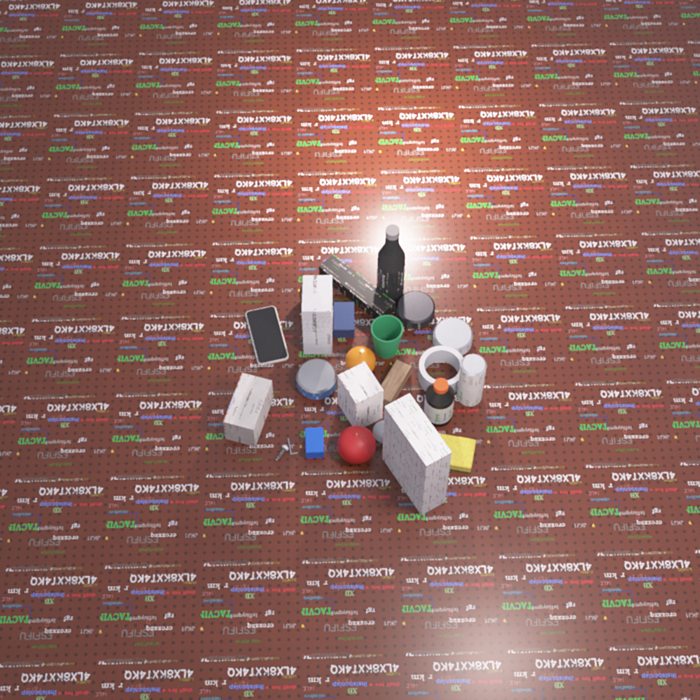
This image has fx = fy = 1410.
> I'd like the distance from the camera to the can at pixel (453, 334).
3.03 metres, roughly.
> Checking: how far is the block at pixel (314, 442) from my camera right now?
Around 2.90 metres.
> Guess how far pixel (579, 521) is from the lens.
Maybe 2.84 metres.
> What is the true 3D distance from the box at pixel (344, 320) to the block at pixel (314, 442)?
approx 0.30 metres
> How far does the camera sit from pixel (319, 360)?
Maybe 3.00 metres.
> Is the camera more than 2 metres away from the box at pixel (344, 320)? Write 1 for yes and 0 for no.
1
